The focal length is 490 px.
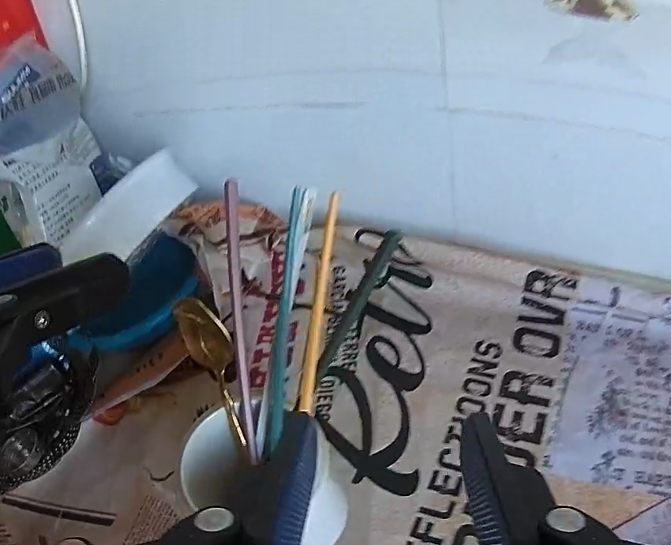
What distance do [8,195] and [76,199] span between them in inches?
2.57

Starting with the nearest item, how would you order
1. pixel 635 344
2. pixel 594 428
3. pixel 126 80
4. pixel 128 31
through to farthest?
pixel 594 428
pixel 635 344
pixel 128 31
pixel 126 80

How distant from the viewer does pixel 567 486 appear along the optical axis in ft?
0.935

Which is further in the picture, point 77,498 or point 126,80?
point 126,80

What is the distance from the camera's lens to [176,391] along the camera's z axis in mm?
418

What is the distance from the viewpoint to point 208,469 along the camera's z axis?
0.276 metres

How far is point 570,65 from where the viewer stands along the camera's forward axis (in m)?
0.268

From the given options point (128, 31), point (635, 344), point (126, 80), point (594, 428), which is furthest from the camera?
point (126, 80)

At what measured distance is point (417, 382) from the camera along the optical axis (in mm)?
375

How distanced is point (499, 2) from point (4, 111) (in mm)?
388

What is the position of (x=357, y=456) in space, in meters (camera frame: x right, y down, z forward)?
(0.015, 0.135, 0.341)

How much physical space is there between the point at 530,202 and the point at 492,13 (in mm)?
151

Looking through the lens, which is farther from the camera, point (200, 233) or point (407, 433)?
point (200, 233)

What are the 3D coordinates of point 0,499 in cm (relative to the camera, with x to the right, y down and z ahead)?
(-33.8, 21.2, 35.8)

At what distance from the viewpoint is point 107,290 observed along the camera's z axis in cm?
14.6

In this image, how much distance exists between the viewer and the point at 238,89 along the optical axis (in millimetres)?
395

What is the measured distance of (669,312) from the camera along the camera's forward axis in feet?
1.017

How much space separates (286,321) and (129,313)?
237 mm

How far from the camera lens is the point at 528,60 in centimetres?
27.9

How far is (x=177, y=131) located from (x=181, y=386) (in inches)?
9.79

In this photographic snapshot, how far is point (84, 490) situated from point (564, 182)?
1.543ft

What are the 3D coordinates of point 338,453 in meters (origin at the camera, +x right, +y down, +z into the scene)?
(0.000, 0.134, 0.345)

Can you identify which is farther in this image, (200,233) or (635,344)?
(200,233)
